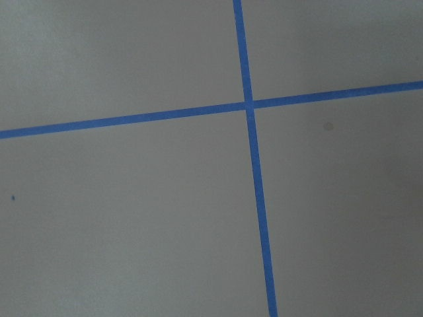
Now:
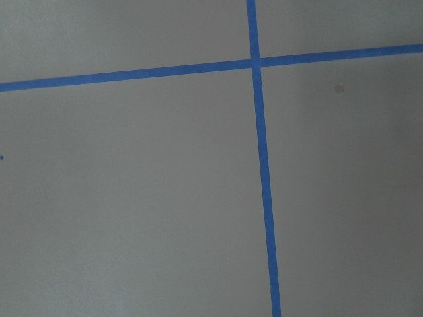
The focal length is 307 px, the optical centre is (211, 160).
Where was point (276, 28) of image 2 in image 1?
[267, 72]
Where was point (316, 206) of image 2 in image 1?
[311, 238]
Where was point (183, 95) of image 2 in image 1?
[182, 136]
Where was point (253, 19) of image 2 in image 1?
[245, 65]
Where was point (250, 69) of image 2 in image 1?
[244, 111]
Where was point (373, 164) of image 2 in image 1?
[364, 196]
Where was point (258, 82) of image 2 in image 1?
[252, 123]
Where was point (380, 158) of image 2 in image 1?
[370, 191]
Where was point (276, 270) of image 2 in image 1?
[275, 301]
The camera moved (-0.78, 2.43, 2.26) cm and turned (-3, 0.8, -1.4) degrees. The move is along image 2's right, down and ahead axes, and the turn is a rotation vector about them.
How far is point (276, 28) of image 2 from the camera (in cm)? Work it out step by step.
Match in image 1: (267, 72)
Lens distortion: small
Corrected for the turn = (267, 72) rotated by (3, -0.8, 1.4) degrees = (266, 56)
Shift in y = 56 − 28 = 28 px
Pixels from centre = 56 − 160 = -104 px
Depth = (focal length × move down − pixels from centre × move ahead) / shift = (307 × 2.43 − (-104) × 2.26) / 28 = (746.01 − (-235.04)) / 28 = 981.05 / 28 = 35.0 cm
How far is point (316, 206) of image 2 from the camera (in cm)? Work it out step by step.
Match in image 1: (311, 238)
Lens distortion: small
Corrected for the turn = (311, 238) rotated by (3, -0.8, 1.4) degrees = (303, 223)
Shift in y = 223 − 206 = 17 px
Pixels from centre = 223 − 160 = 63 px
Depth = (focal length × move down − pixels from centre × move ahead) / shift = (307 × 2.43 − 63 × 2.26) / 17 = (746.01 − 142.38) / 17 = 603.63 / 17 = 35.5 cm
